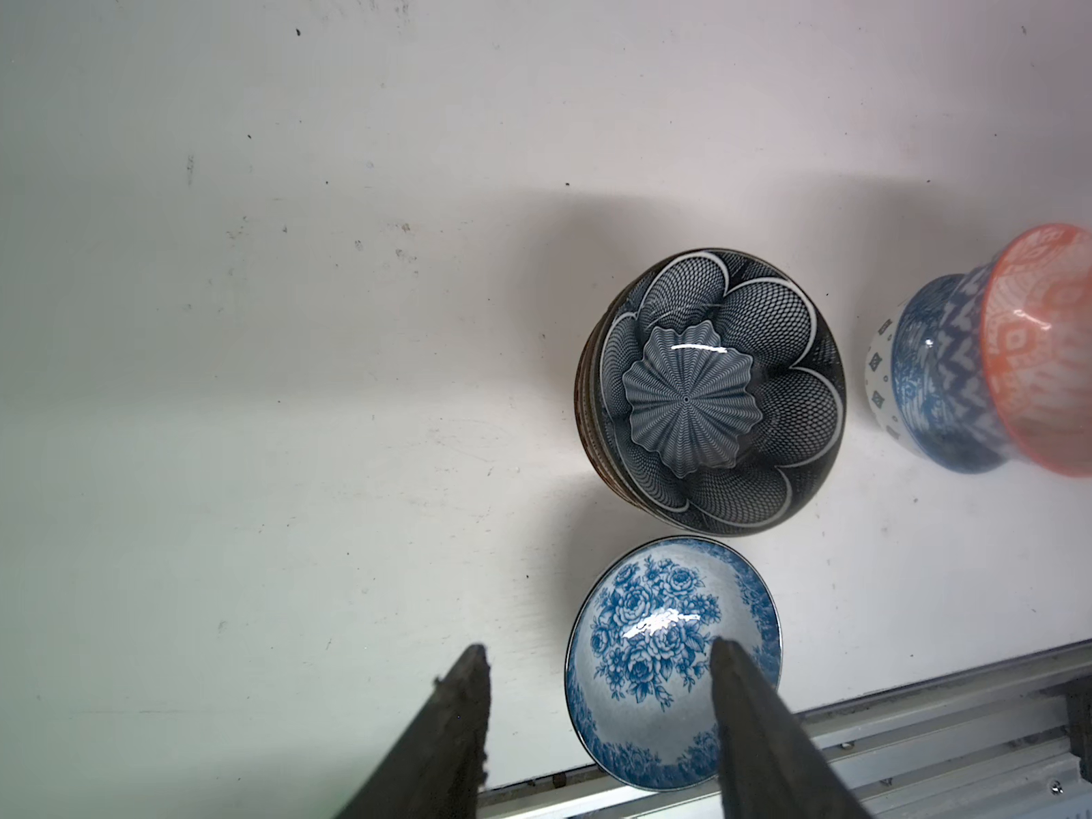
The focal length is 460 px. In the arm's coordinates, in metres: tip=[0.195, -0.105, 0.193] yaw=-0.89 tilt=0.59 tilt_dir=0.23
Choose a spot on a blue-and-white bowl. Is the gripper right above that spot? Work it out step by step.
Blue-and-white bowl: pixel (680, 592)
Where the gripper would land: (521, 512)
Offset right in the picture ≈ 0.095 m
Offset up in the picture ≈ -0.048 m
Picture right, in the arm's axes = (cos(yaw), sin(yaw)) = (cos(-0.89), sin(-0.89)) = (0.629, -0.777)
Picture up, in the arm's axes = (-sin(yaw), cos(yaw)) = (0.777, 0.629)
Move = offset right × picture right + offset up × picture up = 0.095 × (0.629, -0.777) + (-0.048) × (0.777, 0.629) = (0.022, -0.104) m
Target = tip + move = (0.195, -0.105) + (0.022, -0.104) = (0.217, -0.209) m
Length of the move = √(0.022² + (-0.104)²) = 0.106 m
Lined up (within 0.02 m)? 0.106 ≥ 0.02, so no
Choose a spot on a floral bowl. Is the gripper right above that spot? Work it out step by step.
Floral bowl: pixel (708, 382)
Where the gripper would land: (521, 512)
Offset right in the picture ≈ 0.089 m
Offset up in the picture ≈ 0.068 m
Picture right, in the arm's axes = (cos(yaw), sin(yaw)) = (cos(-0.89), sin(-0.89)) = (0.629, -0.777)
Picture up, in the arm's axes = (-sin(yaw), cos(yaw)) = (0.777, 0.629)
Move = offset right × picture right + offset up × picture up = 0.089 × (0.629, -0.777) + 0.068 × (0.777, 0.629) = (0.109, -0.026) m
Target = tip + move = (0.195, -0.105) + (0.109, -0.026) = (0.304, -0.131) m
Length of the move = √(0.109² + (-0.026)²) = 0.112 m
Lined up (within 0.02 m)? 0.112 ≥ 0.02, so no
